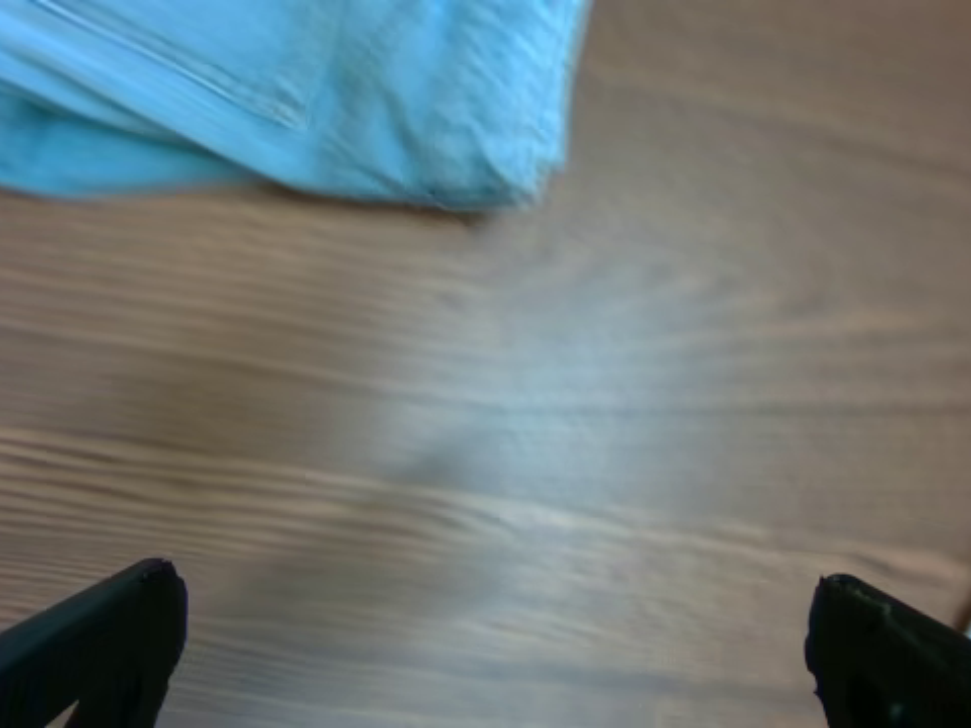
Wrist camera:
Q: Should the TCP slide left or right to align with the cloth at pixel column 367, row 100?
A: For the cloth at pixel column 367, row 100, it's left.
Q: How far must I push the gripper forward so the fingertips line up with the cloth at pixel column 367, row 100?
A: Roughly 21.1 cm ahead of the tips.
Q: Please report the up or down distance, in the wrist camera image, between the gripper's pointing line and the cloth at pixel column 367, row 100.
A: Just 5.2 cm up.
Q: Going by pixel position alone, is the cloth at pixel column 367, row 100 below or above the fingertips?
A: The cloth at pixel column 367, row 100 appears above the fingertips in the shot.
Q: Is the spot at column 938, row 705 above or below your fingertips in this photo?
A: In the photo, the spot at column 938, row 705 is below the fingertips.
